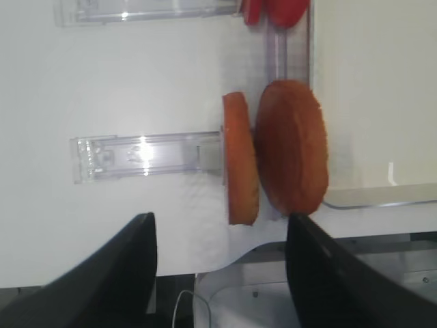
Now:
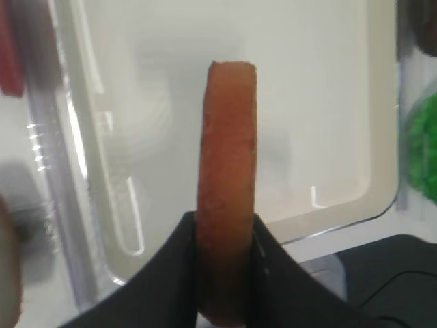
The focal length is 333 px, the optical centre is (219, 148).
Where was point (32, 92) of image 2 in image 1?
[268, 34]
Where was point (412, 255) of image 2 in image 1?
out of view
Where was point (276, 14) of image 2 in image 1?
out of view
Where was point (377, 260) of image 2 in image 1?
out of view
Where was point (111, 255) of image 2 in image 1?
hidden
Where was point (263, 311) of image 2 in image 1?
on the gripper
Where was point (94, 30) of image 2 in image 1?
out of view
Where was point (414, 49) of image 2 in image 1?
out of view
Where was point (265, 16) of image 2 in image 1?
out of view
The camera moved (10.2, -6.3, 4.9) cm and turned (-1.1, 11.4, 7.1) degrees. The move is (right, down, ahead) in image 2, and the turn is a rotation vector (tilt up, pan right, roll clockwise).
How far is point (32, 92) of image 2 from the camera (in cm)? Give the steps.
Same point in image 1: (268, 34)
Lens distortion: small
Corrected for the turn = (268, 34) rotated by (1.1, -11.4, -7.1) degrees = (187, 26)
Disparity in x = 187 - 32 = 155 px
Pixels from centre = 187 - 219 = -32 px
Depth = (focal length × move right - pixels from centre × move ahead) / disparity = (333 × 10.2 - (-32) × 4.9) / 155 = (3396.6 - (-156.8)) / 155 = 3553.4 / 155 = 22.9 cm
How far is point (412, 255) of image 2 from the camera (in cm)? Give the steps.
Same point in image 1: out of view, so can't triangulate
Depth ≈ 33.4 cm
